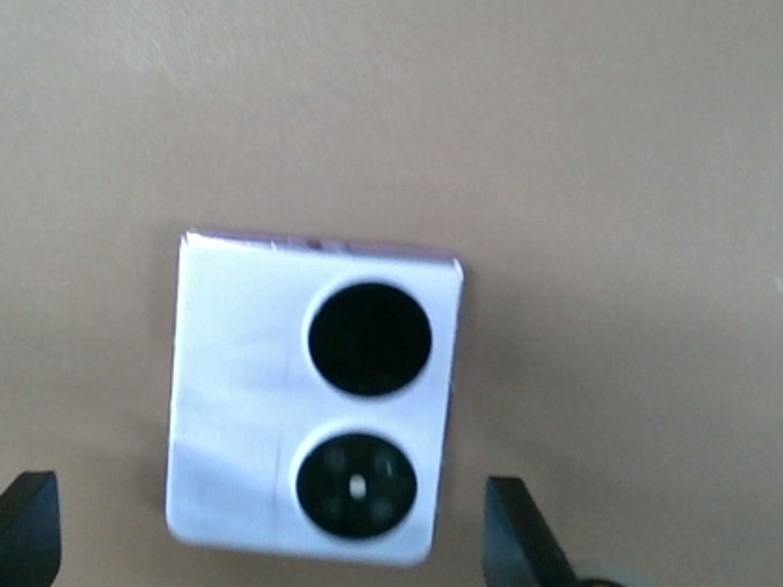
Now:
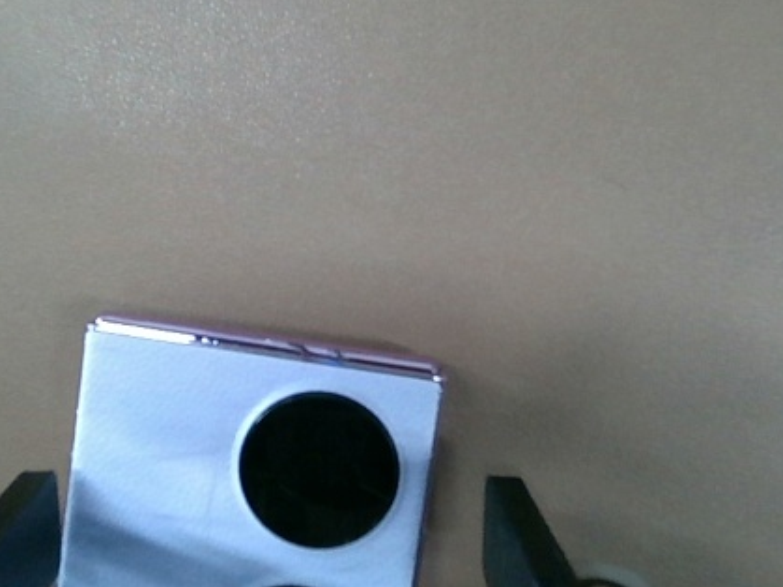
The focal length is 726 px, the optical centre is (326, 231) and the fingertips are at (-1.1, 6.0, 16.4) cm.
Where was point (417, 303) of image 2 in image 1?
[438, 211]
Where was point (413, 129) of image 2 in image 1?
[428, 72]
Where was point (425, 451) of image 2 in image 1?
[451, 324]
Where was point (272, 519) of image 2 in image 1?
[335, 377]
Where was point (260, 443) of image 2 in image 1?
[323, 321]
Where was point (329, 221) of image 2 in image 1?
[365, 149]
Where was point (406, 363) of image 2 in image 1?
[433, 256]
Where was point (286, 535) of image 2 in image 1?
[347, 388]
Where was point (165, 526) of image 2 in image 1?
[252, 391]
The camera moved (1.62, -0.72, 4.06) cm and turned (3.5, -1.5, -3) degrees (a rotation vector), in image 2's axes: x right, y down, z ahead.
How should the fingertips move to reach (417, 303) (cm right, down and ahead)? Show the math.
Same point in image 1: (438, 211)
Lens distortion: small
Corrected for the turn = (438, 211) rotated by (-3.5, 1.5, 3) degrees = (457, 262)
Parallax in y = 262 - 303 = -41 px
Pixels from centre = 262 - 231 = 31 px
Depth = (focal length * move down - pixels from centre * move ahead) / parallax = (726 * (-0.72) - 31 * 4.06) / (-41) = (-522.72 - 125.86) / (-41) = -648.58 / (-41) = 15.8 cm
Right of the camera = (x - centre x) * depth / focal length = (417 - 326) * 15.8 / 726 = 2.0 cm
Down from the camera = (y - centre y) * depth / focal length = (303 - 231) * 15.8 / 726 = 1.6 cm
Offset = (right, down, depth) - fingertips = (2.0, 1.6, 15.8) - (-1.1, 6.0, 16.4) = (3.1, -4.4, -0.6) cm
Between the fingers? no
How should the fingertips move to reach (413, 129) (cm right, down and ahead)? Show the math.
Same point in image 1: (428, 72)
Lens distortion: small
Corrected for the turn = (428, 72) rotated by (-3.5, 1.5, 3) degrees = (453, 123)
Parallax in x = 453 - 413 = 40 px
Pixels from centre = 453 - 326 = 127 px
Depth = (focal length * move right - pixels from centre * move ahead) / parallax = (726 * 1.62 - 127 * 4.06) / 40 = (1176.12 - 515.62) / 40 = 660.5 / 40 = 16.5 cm
Right of the camera = (x - centre x) * depth / focal length = (413 - 326) * 16.5 / 726 = 2.0 cm
Down from the camera = (y - centre y) * depth / focal length = (129 - 231) * 16.5 / 726 = -2.3 cm
Offset = (right, down, depth) - fingertips = (2.0, -2.3, 16.5) - (-1.1, 6.0, 16.4) = (3.1, -8.3, 0.1) cm
Between the fingers? no
